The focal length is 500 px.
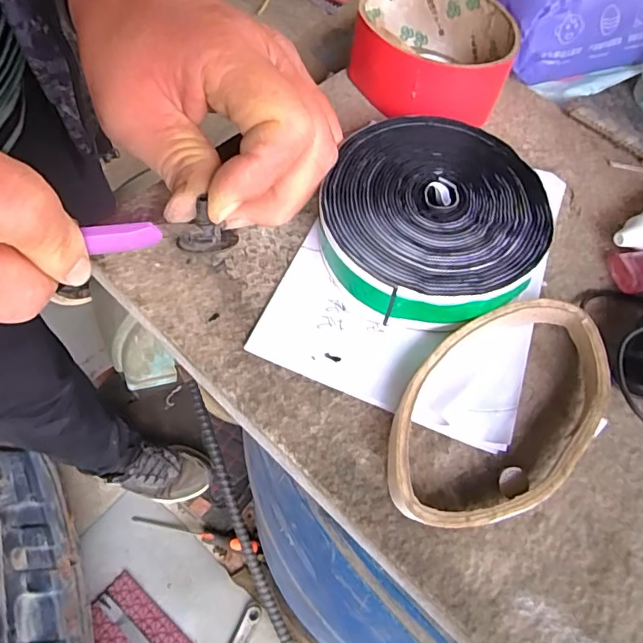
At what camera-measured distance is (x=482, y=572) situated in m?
0.164

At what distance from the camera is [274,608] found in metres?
0.915

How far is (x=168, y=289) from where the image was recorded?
210mm

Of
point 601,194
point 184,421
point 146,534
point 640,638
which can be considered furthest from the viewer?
point 184,421

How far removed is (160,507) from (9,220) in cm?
103.9

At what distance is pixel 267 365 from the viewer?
0.196 meters

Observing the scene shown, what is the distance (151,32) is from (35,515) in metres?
1.025

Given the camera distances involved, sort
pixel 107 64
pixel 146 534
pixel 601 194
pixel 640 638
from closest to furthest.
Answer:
pixel 640 638 < pixel 107 64 < pixel 601 194 < pixel 146 534

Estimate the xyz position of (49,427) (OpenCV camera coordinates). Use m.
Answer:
(-0.389, 0.152, 0.726)

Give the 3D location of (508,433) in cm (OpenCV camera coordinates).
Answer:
(6.9, 4.1, 18.4)

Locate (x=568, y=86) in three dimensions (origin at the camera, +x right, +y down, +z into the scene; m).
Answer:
(0.149, -0.142, 0.301)

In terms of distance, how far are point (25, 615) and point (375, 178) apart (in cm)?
103.4

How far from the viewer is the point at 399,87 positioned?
24.8cm

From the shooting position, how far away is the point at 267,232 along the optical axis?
22.8 centimetres

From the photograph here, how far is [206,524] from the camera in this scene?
1.046 m

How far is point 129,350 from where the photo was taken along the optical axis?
3.163 ft

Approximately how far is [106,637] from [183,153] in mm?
1024

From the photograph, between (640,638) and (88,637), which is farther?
(88,637)

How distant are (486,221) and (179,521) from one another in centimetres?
103.5

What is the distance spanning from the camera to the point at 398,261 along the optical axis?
0.191 meters

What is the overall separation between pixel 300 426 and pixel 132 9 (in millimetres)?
174

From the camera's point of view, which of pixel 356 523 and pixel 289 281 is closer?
pixel 356 523
